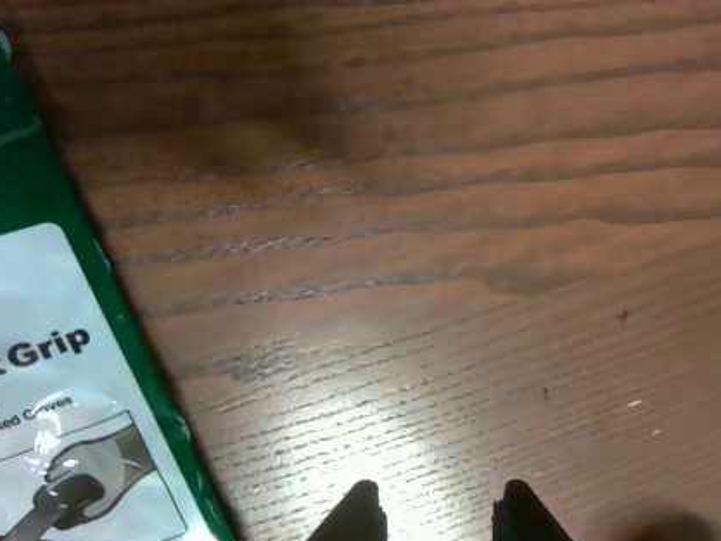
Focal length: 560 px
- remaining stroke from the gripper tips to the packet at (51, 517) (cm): 3
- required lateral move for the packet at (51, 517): left
